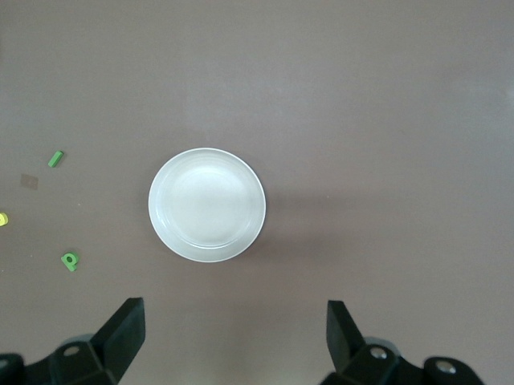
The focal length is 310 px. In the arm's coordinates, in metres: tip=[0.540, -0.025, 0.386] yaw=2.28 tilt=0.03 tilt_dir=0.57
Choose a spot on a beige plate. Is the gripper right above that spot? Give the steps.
Beige plate: at (207, 204)
Spot straight below the gripper: (251, 197)
Offset right in the image ≈ -0.076 m
Offset up in the image ≈ -0.014 m
Image right, in the arm's axes = (cos(yaw), sin(yaw)) = (cos(2.28), sin(2.28)) = (-0.651, 0.759)
Image up, in the arm's axes = (-sin(yaw), cos(yaw)) = (-0.759, -0.651)
Move = offset right × image right + offset up × image up = -0.076 × (-0.651, 0.759) + (-0.014) × (-0.759, -0.651) = (0.060, -0.049) m
Target = tip + move = (0.540, -0.025) + (0.060, -0.049) = (0.600, -0.074) m
Distance to move = √(0.060² + (-0.049)²) = 0.077 m
Lined up (within 0.02 m)? 0.077 ≥ 0.02, so no
